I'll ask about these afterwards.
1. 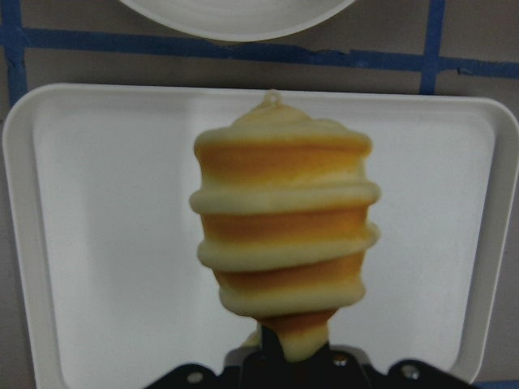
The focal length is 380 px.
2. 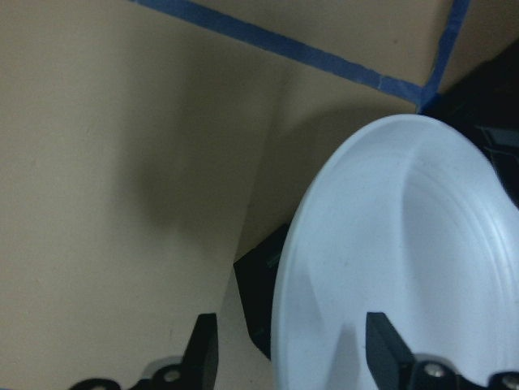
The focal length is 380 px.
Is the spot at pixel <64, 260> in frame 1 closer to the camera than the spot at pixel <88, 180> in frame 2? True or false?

False.

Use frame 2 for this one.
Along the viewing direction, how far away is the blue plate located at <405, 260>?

20.8cm.

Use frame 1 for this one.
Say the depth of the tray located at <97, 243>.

23.2cm.

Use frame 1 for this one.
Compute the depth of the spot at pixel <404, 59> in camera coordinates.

22.9cm.

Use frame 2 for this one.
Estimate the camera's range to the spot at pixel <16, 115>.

18.7cm.

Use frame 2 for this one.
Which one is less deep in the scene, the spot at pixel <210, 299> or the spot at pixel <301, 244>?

The spot at pixel <301, 244>.

